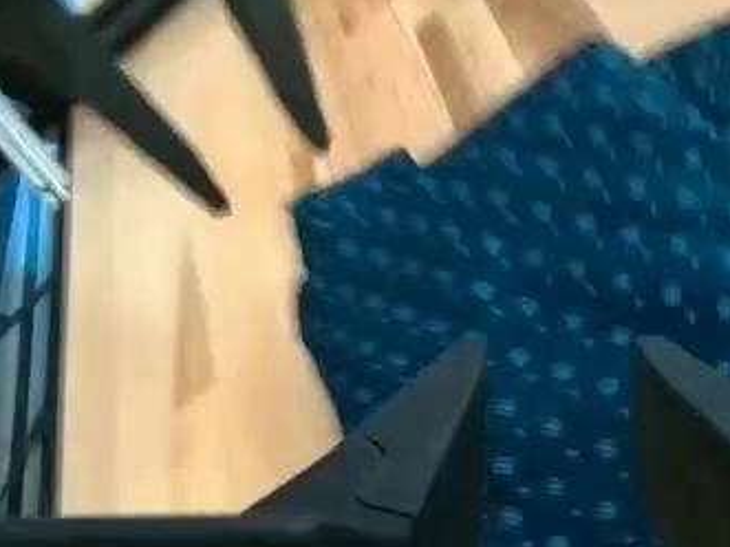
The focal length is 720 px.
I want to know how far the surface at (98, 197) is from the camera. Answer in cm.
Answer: approx. 57.5 cm
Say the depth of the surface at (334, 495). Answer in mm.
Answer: approx. 64 mm
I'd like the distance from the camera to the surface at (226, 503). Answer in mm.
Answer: approx. 367 mm
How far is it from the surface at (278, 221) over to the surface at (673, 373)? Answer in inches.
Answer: approx. 13.7 in
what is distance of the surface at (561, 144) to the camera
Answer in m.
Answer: approx. 0.288 m
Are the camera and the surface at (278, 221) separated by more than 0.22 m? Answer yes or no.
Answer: yes
